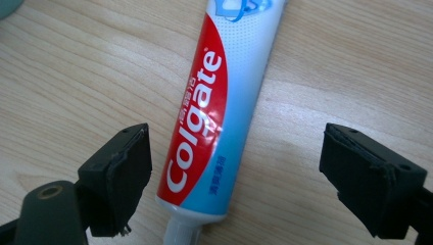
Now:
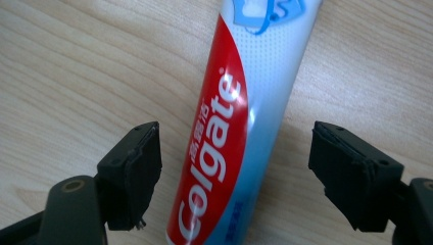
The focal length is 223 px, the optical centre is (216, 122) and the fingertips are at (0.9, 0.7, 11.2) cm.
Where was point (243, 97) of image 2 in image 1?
[223, 67]
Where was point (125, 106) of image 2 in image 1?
[124, 94]
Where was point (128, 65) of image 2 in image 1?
[130, 61]
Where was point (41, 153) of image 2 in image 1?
[46, 139]
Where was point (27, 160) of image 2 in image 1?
[31, 146]
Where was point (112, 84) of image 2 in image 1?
[116, 76]
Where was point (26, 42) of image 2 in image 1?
[45, 45]
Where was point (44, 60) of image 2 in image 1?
[59, 59]
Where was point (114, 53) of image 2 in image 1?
[119, 51]
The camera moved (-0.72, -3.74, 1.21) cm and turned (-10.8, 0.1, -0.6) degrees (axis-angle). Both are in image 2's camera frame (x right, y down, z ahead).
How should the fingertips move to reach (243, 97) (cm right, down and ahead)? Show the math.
Match in image 1: (223, 67)
Lens distortion: small
Corrected for the turn = (223, 67) rotated by (10.8, -0.1, 0.6) degrees = (224, 20)
Disparity in y = 20 - 97 = -77 px
Pixels from centre = 20 - 122 = -102 px
Depth = (focal length * move down - pixels from centre * move ahead) / disparity = (223 * (-3.74) - (-102) * 1.21) / (-77) = (-834.02 - (-123.42)) / (-77) = -710.6 / (-77) = 9.2 cm
Right of the camera = (x - centre x) * depth / focal length = (243 - 216) * 9.2 / 223 = 1.1 cm
Down from the camera = (y - centre y) * depth / focal length = (97 - 122) * 9.2 / 223 = -1.0 cm
From the fingertips = (right, down, depth) - fingertips = (1.1, -1.0, 9.2) - (0.9, 0.7, 11.2) = (0.2, -1.7, -2.0) cm
If I closed now, would that point be between the fingertips? no
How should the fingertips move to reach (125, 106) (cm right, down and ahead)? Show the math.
Match in image 1: (124, 94)
Lens distortion: small
Corrected for the turn = (124, 94) rotated by (10.8, -0.1, 0.6) degrees = (120, 49)
Disparity in y = 49 - 106 = -57 px
Pixels from centre = 49 - 122 = -73 px
Depth = (focal length * move down - pixels from centre * move ahead) / disparity = (223 * (-3.74) - (-73) * 1.21) / (-57) = (-834.02 - (-88.33)) / (-57) = -745.69 / (-57) = 13.1 cm
Right of the camera = (x - centre x) * depth / focal length = (125 - 216) * 13.1 / 223 = -5.3 cm
Down from the camera = (y - centre y) * depth / focal length = (106 - 122) * 13.1 / 223 = -0.9 cm
From the fingertips = (right, down, depth) - fingertips = (-5.3, -0.9, 13.1) - (0.9, 0.7, 11.2) = (-6.2, -1.6, 1.9) cm
If I closed now, would that point be between the fingertips? no
